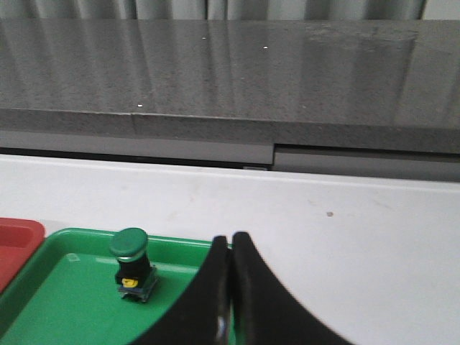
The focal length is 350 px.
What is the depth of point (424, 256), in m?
0.424
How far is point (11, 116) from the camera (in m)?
0.584
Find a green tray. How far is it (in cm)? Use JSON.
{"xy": [62, 300], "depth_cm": 38.8}
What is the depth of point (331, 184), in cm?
54.0
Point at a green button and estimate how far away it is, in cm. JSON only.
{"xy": [128, 244], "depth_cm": 35.1}
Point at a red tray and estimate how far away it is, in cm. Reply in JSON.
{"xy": [21, 235], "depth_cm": 44.8}
